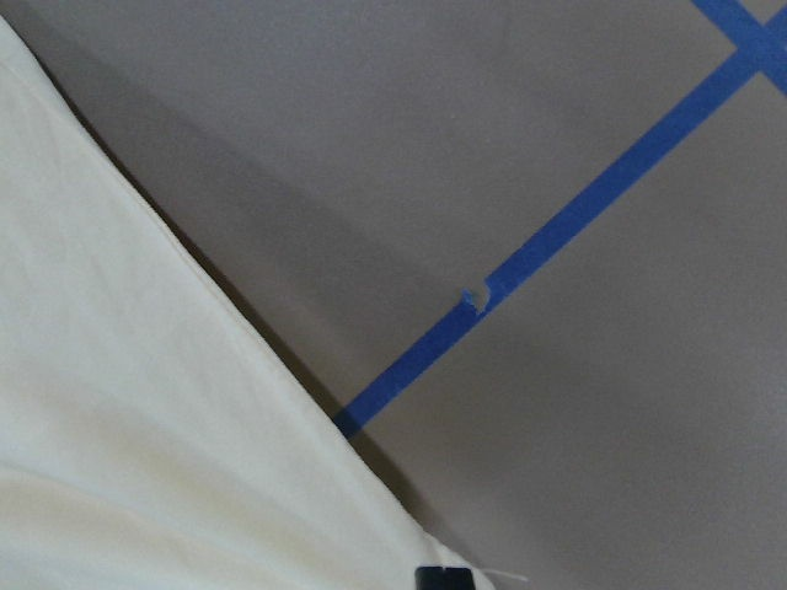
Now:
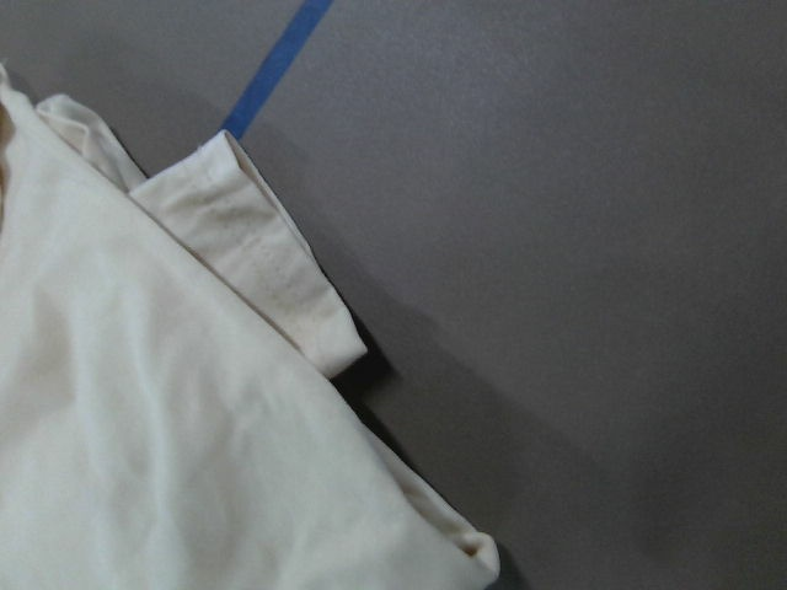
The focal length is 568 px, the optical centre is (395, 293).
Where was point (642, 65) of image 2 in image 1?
out of view
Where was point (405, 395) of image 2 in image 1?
out of view
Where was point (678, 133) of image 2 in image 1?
out of view
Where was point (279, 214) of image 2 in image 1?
out of view
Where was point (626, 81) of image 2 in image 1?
out of view
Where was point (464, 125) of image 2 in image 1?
out of view
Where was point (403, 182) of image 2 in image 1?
out of view
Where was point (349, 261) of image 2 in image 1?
out of view
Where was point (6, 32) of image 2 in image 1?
out of view
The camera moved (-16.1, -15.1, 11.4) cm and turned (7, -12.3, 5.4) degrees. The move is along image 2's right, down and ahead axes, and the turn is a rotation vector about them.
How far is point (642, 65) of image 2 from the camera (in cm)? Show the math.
In image 1: out of view, so can't triangulate
Depth ≈ 15.8 cm
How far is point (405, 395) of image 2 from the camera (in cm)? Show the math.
In image 1: out of view, so can't triangulate
Depth ≈ 18.0 cm
